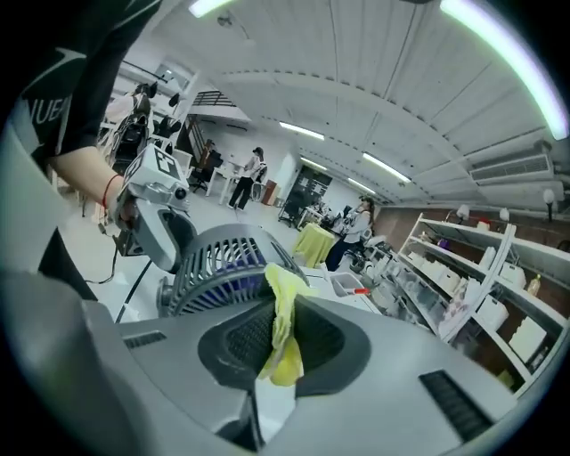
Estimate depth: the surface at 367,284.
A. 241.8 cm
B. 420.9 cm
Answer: A.
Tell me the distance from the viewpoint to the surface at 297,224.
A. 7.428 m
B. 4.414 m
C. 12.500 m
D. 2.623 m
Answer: B.
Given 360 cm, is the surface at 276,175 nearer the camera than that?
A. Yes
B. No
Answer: B.
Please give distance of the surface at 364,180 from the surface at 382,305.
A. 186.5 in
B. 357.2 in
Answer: A.
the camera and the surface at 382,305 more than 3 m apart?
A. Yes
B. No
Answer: B.
